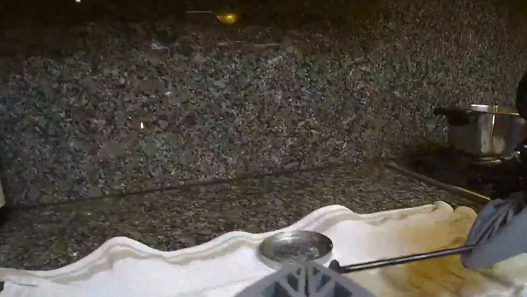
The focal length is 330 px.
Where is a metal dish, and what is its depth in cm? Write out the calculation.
Location: (284, 248)
Endpoints: (258, 253), (332, 244)
Size in pixels = √((332 - 258)² + (253 - 244)²) = 75 px
Real size ≈ 8.5 cm
Depth = focal length · real size / size in pixels = 330 · 8.5 / 75 = 37.4 cm
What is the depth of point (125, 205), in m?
0.533
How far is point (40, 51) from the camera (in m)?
0.466
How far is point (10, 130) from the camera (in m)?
0.472
